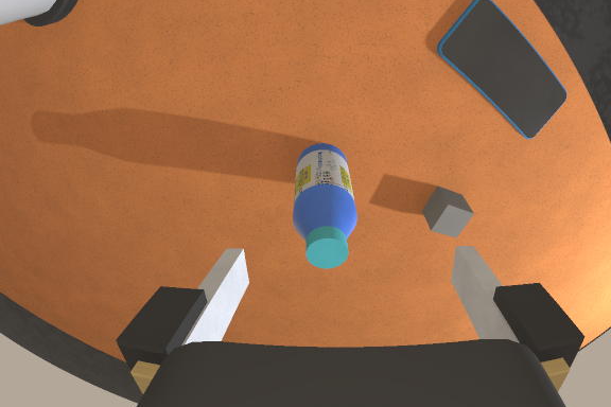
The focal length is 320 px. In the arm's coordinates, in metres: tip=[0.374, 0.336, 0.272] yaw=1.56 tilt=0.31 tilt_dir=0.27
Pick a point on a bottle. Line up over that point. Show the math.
Bottle: pixel (324, 205)
Going straight down, the gripper lands at: (330, 121)
Offset right in the image ≈ -0.011 m
Offset up in the image ≈ -0.027 m
Image right, in the arm's axes = (cos(yaw), sin(yaw)) = (cos(1.56), sin(1.56)) = (0.011, 1.000)
Image up, in the arm's axes = (-sin(yaw), cos(yaw)) = (-1.000, 0.011)
Move = offset right · image right + offset up · image up = -0.011 · (0.011, 1.000) + (-0.027) · (-1.000, 0.011) = (0.027, -0.011) m
New position = tip + move = (0.374, 0.336) + (0.027, -0.011) = (0.401, 0.325) m
Distance to move = √(0.027² + (-0.011)²) = 0.029 m
Lined up before the move (within 0.02 m)? 0.029 ≥ 0.02, so no
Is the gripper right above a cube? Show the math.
Cube: pixel (447, 212)
Going straight down, the gripper lands at: (330, 121)
Offset right in the image ≈ 0.118 m
Offset up in the image ≈ -0.091 m
Image right, in the arm's axes = (cos(yaw), sin(yaw)) = (cos(1.56), sin(1.56)) = (0.011, 1.000)
Image up, in the arm's axes = (-sin(yaw), cos(yaw)) = (-1.000, 0.011)
Move = offset right · image right + offset up · image up = 0.118 · (0.011, 1.000) + (-0.091) · (-1.000, 0.011) = (0.092, 0.117) m
New position = tip + move = (0.374, 0.336) + (0.092, 0.117) = (0.466, 0.453) m
Distance to move = √(0.092² + 0.117²) = 0.149 m
Lined up (within 0.02 m)? 0.149 ≥ 0.02, so no
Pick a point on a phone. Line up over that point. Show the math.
Phone: pixel (503, 66)
Going straight down, the gripper lands at: (330, 121)
Offset right in the image ≈ 0.168 m
Offset up in the image ≈ 0.062 m
Image right, in the arm's axes = (cos(yaw), sin(yaw)) = (cos(1.56), sin(1.56)) = (0.011, 1.000)
Image up, in the arm's axes = (-sin(yaw), cos(yaw)) = (-1.000, 0.011)
Move = offset right · image right + offset up · image up = 0.168 · (0.011, 1.000) + 0.062 · (-1.000, 0.011) = (-0.060, 0.169) m
New position = tip + move = (0.374, 0.336) + (-0.060, 0.169) = (0.314, 0.505) m
Distance to move = √((-0.060)² + 0.169²) = 0.179 m
Lined up before the move (within 0.02 m)? 0.179 ≥ 0.02, so no
